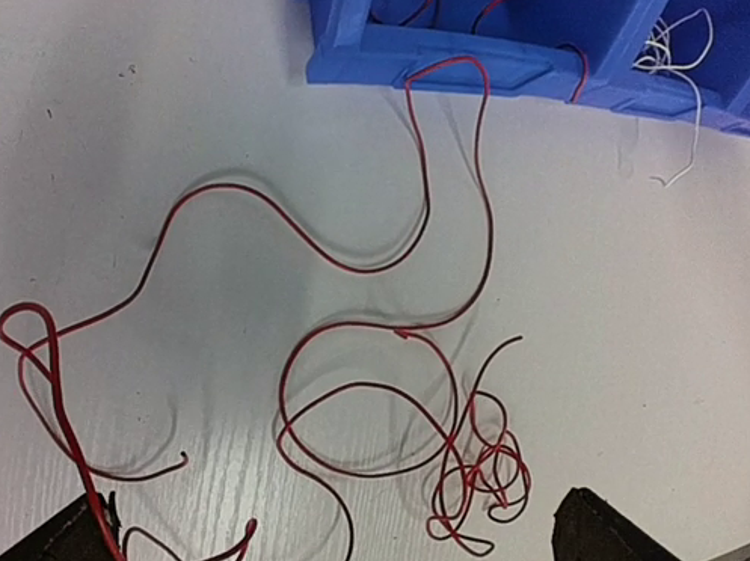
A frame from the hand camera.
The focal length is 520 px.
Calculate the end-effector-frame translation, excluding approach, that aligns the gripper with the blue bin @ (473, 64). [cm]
Jog 6.0 cm to the right and 7.8 cm up.
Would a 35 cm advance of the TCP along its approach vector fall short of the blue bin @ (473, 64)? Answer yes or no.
no
